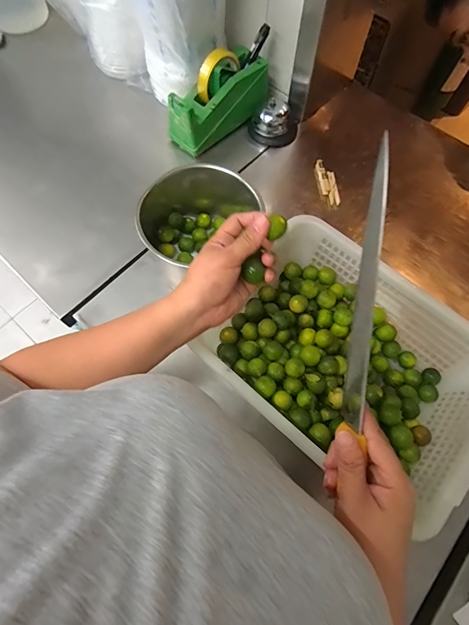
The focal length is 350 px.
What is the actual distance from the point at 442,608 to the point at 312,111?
875 mm

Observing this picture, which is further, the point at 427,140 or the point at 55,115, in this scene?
the point at 55,115

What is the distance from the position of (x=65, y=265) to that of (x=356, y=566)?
0.566m

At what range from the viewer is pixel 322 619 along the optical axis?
0.609 feet

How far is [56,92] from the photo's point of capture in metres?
0.863

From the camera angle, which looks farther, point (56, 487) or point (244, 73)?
point (244, 73)

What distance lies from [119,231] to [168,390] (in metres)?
0.445

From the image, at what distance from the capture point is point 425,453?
1.437 ft

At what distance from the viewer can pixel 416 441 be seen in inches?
16.99

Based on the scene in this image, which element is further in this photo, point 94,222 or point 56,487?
point 94,222

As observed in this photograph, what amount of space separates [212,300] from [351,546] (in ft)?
0.728

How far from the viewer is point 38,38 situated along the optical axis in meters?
0.872

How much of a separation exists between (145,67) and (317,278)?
59.9cm

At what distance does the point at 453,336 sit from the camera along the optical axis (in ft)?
1.512

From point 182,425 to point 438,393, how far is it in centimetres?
42.5

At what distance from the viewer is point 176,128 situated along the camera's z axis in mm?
663

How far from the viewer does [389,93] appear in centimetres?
180.6

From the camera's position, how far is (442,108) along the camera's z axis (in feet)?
6.501

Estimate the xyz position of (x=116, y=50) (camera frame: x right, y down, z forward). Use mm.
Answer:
(-246, -546, 733)

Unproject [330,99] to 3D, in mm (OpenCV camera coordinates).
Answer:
(214, -472, 780)

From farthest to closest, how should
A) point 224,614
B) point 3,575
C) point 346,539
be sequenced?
point 346,539 → point 224,614 → point 3,575

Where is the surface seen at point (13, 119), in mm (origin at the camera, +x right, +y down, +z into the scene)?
(-576, -504, 916)

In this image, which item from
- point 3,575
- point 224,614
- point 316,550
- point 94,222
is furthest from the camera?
point 94,222
